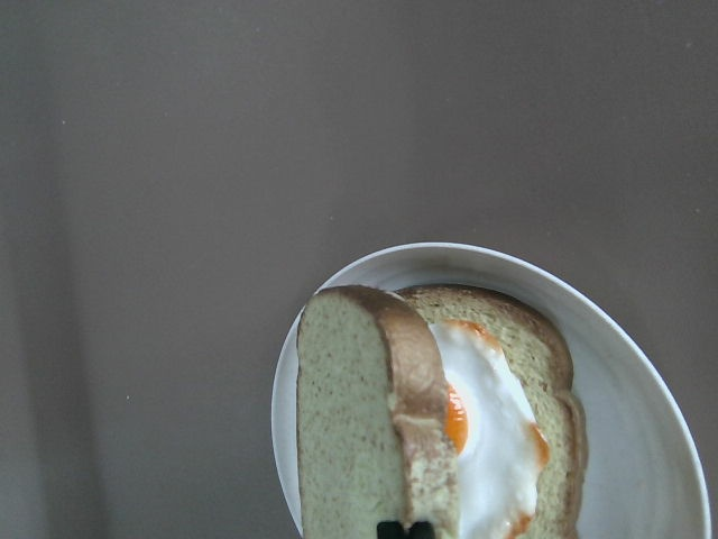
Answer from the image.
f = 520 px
Distance of point (x=355, y=349) from the lens?
152 mm

Looking at this photo, is point (x=192, y=124) farther from the camera than point (x=686, y=465)? Yes or no?
Yes

which is nearer, point (x=333, y=55) or point (x=496, y=375)
Point (x=496, y=375)

Point (x=666, y=267) or point (x=193, y=316), farther from camera?
Point (x=193, y=316)

